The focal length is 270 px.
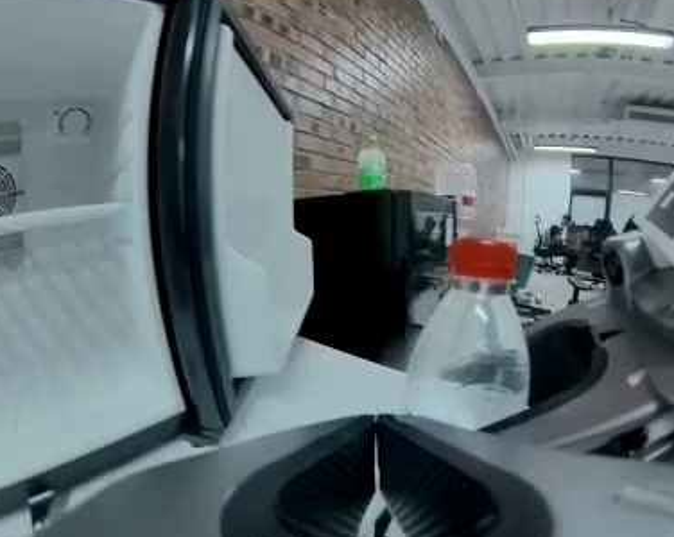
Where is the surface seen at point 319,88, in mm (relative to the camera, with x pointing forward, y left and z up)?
(867, 71, 633)

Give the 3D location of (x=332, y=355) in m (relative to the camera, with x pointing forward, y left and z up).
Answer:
(0.468, 0.010, -0.155)

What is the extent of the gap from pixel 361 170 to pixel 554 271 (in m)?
5.021

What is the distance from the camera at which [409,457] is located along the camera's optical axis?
0.080m

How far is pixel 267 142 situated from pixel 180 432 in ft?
1.411

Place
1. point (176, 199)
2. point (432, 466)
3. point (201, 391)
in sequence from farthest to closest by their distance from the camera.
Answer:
point (201, 391) → point (176, 199) → point (432, 466)

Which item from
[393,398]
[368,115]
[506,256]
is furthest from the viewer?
[368,115]

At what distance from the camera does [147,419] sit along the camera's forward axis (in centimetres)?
23.5

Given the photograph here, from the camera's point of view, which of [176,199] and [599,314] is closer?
[599,314]

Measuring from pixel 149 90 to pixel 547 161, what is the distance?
5.928 metres

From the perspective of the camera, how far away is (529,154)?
13.948 ft

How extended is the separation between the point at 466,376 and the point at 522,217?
571.5 cm

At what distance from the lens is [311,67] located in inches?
32.14

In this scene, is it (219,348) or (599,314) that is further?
(219,348)

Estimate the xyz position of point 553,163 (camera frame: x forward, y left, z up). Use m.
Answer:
(4.009, -3.991, 2.057)

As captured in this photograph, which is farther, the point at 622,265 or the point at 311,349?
the point at 311,349

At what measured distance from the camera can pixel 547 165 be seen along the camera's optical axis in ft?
13.362

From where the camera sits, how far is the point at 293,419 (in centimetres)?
31.2

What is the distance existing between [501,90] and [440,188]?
115.60 inches

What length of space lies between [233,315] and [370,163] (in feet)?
2.452

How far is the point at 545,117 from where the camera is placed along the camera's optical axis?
3.224 metres

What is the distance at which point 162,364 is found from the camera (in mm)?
247

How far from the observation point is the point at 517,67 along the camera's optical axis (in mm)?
2301
